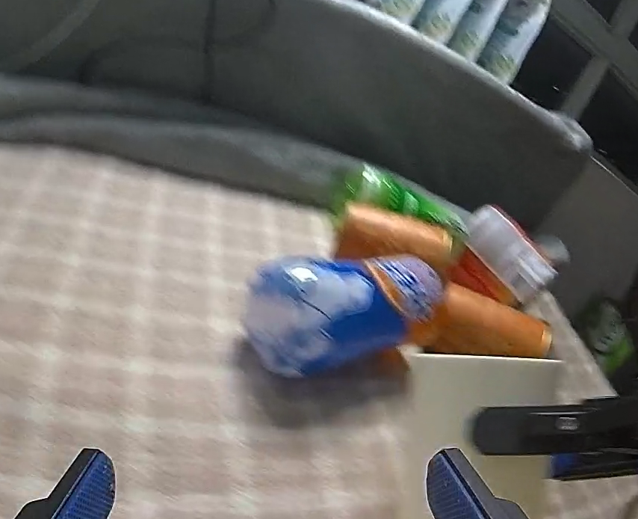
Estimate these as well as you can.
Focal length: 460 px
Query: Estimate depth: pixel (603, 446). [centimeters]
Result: about 14.0 cm
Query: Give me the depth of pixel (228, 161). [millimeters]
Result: about 401 mm
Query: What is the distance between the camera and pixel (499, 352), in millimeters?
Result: about 305 mm
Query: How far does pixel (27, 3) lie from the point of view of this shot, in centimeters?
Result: about 30.4 cm
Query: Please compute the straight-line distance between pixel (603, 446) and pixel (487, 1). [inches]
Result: about 25.2 in
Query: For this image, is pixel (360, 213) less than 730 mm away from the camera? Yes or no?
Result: yes
